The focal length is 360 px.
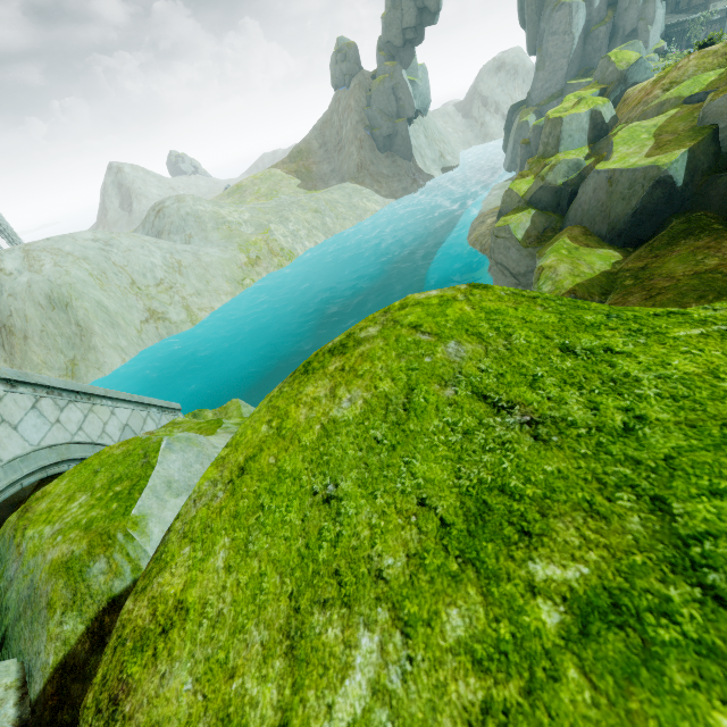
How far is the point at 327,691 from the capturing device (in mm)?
727

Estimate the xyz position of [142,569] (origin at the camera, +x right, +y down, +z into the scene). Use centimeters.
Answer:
(-197, 184, 325)

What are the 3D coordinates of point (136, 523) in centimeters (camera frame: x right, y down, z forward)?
(-214, 151, 343)

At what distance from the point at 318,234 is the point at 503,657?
4302cm

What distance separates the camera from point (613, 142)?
15617 mm

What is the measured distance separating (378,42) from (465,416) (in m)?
68.1

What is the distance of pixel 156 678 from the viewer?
3.03 ft

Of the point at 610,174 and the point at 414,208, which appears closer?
the point at 610,174

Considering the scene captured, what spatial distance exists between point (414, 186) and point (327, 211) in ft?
47.9

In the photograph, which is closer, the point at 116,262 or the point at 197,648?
the point at 197,648

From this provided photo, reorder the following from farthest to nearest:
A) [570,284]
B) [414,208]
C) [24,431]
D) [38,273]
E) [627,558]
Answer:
[414,208] → [38,273] → [570,284] → [24,431] → [627,558]

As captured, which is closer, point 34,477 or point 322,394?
point 322,394

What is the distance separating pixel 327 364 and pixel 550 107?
52.6 m

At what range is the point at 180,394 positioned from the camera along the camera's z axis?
25.7 m

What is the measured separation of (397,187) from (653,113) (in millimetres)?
36694

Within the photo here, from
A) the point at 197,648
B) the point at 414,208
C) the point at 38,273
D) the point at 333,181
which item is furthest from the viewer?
the point at 333,181

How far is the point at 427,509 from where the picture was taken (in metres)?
0.90

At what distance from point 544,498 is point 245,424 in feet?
3.93

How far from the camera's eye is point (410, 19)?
1811 inches

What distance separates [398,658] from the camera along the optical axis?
70 centimetres

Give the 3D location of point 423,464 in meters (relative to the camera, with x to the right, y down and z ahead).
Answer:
(0.17, 0.28, 1.01)

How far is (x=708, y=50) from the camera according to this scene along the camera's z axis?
15828mm

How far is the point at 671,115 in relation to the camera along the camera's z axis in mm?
14734
